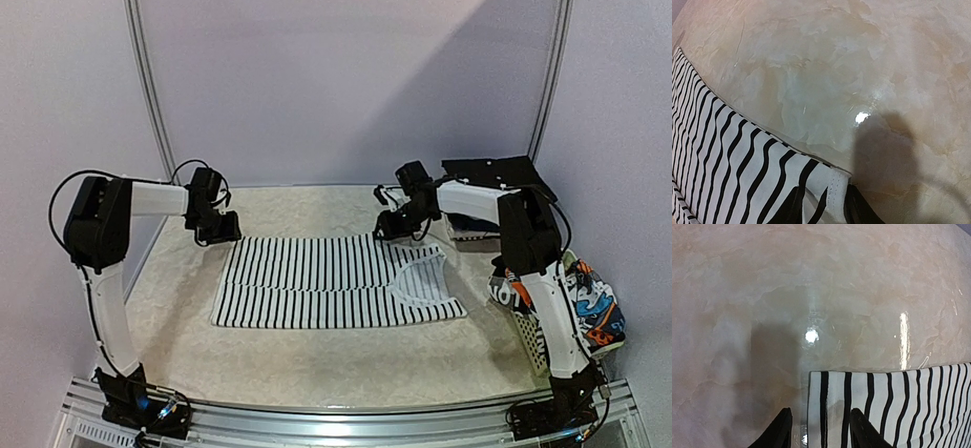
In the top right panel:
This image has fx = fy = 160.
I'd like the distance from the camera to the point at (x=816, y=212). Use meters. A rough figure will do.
0.10

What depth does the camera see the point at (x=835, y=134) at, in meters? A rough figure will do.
0.10

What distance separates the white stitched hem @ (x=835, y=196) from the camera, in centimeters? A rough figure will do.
9

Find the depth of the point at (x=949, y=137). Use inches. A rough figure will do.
3

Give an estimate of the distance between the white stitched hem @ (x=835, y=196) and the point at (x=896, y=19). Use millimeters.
134

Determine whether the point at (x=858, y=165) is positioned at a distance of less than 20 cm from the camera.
yes

